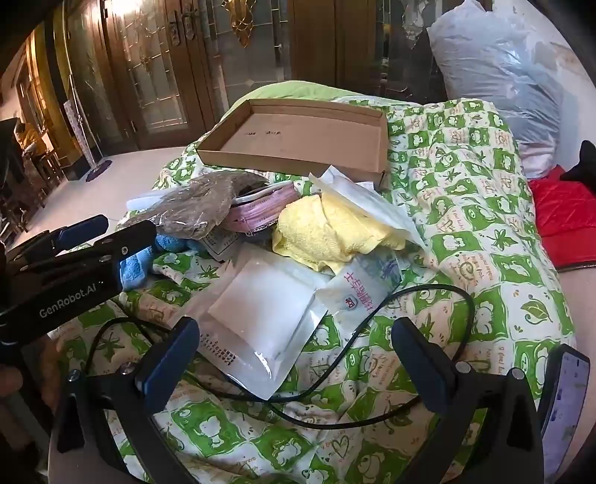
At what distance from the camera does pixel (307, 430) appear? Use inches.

Depth: 5.7 in.

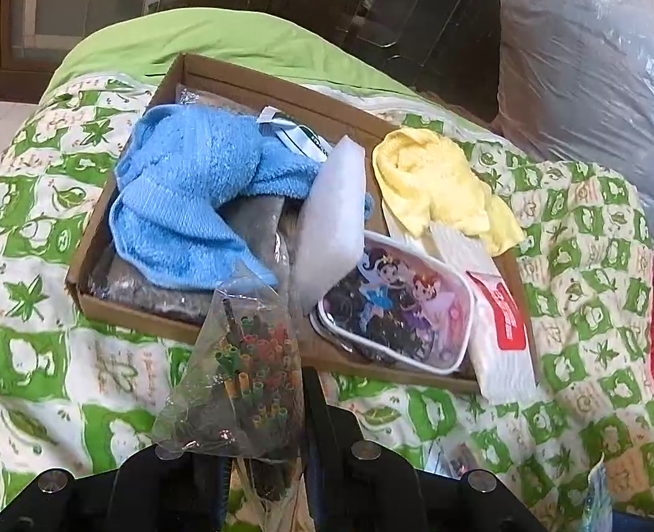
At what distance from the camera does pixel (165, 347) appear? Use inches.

Depth: 6.8 in.

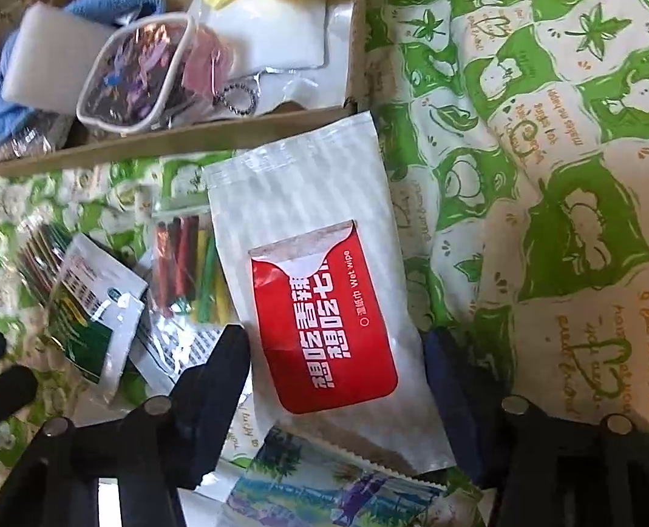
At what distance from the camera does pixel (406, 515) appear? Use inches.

Depth: 4.2 in.

